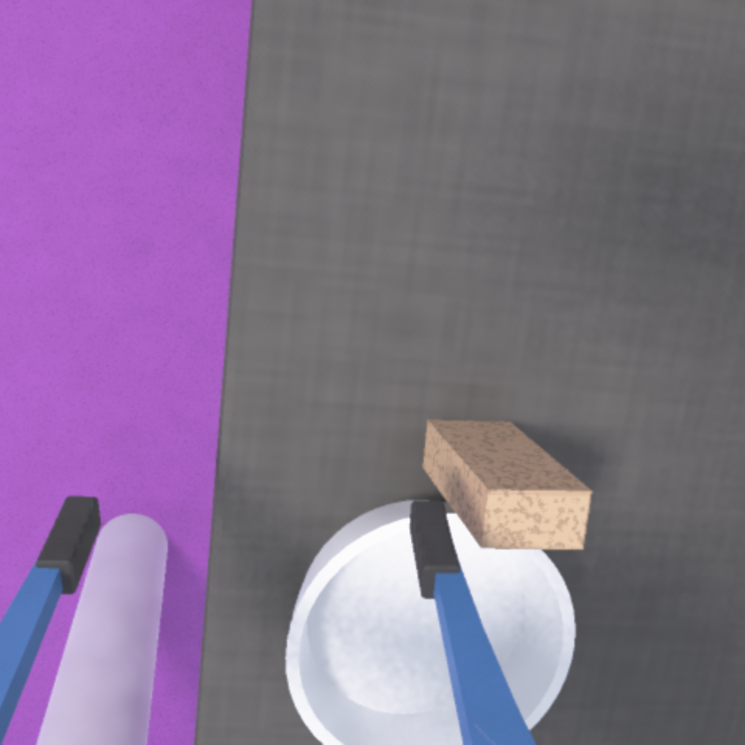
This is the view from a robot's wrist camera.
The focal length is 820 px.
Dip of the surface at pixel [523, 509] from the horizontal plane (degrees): 0
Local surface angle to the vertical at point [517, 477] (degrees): 0
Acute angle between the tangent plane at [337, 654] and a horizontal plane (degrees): 0
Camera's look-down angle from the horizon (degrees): 72
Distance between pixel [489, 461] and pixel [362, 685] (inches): 3.3
